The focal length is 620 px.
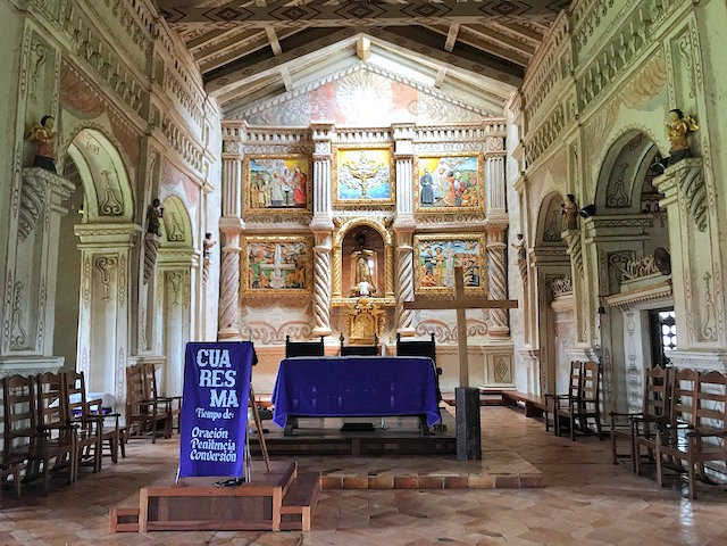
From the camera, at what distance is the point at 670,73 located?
596cm

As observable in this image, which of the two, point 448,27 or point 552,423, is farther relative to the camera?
point 448,27

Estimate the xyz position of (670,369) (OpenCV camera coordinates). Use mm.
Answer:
(2823, 882, 5691)

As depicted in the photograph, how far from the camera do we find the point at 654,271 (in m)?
6.96

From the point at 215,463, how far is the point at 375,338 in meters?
7.91

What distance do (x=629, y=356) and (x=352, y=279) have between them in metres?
6.42

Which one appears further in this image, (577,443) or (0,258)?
(577,443)

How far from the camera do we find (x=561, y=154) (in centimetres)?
930

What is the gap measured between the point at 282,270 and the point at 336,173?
92.7 inches

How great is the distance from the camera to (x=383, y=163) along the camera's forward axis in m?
13.2

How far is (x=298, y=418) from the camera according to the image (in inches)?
267

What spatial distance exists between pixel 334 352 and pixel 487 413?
3.29 metres

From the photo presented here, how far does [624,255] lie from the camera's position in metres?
8.00

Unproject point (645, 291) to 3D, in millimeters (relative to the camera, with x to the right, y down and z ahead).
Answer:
(3118, 207, 6844)

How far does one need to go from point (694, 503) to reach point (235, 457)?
3.30 m

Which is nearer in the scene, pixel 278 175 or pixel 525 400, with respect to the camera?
pixel 525 400

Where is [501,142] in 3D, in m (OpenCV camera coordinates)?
(2.89, -2.72, 12.98)

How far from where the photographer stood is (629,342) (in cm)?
782

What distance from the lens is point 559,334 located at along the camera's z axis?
10.3m

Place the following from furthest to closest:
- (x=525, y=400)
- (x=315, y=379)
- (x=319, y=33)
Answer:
(x=319, y=33) > (x=525, y=400) > (x=315, y=379)

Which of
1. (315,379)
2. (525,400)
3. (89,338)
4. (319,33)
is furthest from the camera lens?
(319,33)

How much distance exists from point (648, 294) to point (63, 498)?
6.01 m

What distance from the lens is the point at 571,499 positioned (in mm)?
4707
